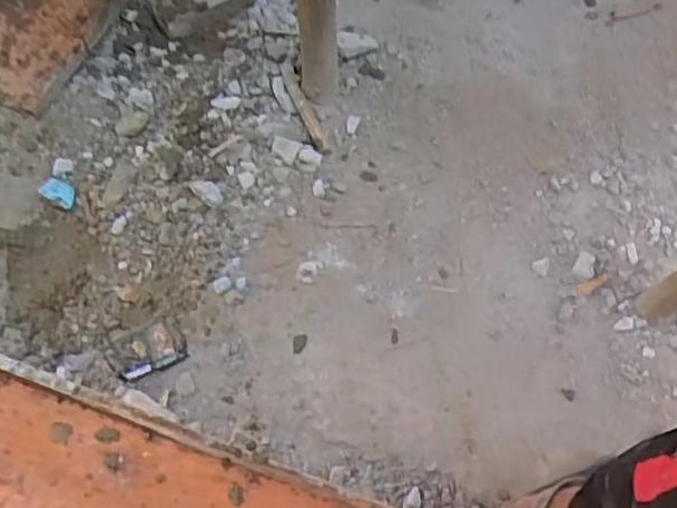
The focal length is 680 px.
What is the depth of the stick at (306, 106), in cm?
137.6
